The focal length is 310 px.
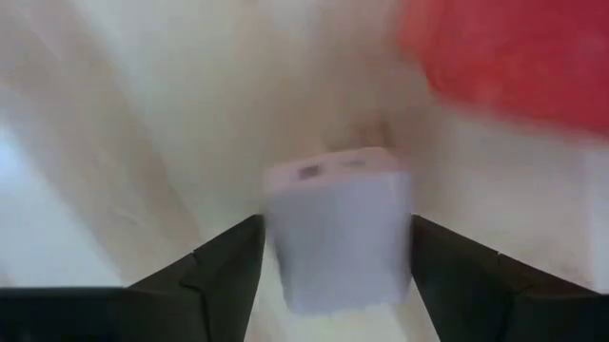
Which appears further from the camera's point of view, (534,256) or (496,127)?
(534,256)

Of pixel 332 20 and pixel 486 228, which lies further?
pixel 486 228

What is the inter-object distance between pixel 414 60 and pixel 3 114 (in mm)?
132

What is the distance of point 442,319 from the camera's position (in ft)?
0.268

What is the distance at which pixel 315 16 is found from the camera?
94 millimetres

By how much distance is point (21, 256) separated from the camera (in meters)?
0.113

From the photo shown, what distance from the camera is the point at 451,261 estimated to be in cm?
7.7

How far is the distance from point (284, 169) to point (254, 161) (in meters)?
0.014

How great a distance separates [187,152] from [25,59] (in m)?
0.053

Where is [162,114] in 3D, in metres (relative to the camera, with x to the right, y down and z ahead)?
(-0.046, -0.019, 0.100)

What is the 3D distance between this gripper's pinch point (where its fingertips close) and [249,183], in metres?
0.034

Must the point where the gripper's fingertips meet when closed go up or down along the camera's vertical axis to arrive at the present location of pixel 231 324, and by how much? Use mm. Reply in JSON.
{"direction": "down", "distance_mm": 18}

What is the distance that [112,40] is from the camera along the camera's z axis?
92mm

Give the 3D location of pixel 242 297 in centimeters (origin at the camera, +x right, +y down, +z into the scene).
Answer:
(-1.7, 3.3, 8.2)

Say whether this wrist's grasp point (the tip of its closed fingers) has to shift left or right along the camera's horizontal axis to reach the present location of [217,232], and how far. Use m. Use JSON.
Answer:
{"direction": "left", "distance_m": 0.044}

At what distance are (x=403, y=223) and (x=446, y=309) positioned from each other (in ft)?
0.083

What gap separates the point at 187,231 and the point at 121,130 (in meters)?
0.042

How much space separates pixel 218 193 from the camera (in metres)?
0.111

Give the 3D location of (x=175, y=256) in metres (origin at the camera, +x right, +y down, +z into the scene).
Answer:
(-0.050, 0.032, 0.118)

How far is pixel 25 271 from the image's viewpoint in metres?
0.115

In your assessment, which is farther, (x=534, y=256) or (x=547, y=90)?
(x=534, y=256)

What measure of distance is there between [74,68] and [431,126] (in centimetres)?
11.7

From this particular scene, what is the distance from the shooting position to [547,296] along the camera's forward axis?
5.3 cm

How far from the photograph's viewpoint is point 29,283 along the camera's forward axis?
117mm

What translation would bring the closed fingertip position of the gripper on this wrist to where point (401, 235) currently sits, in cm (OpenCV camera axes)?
(1.9, 0.1, -1.4)
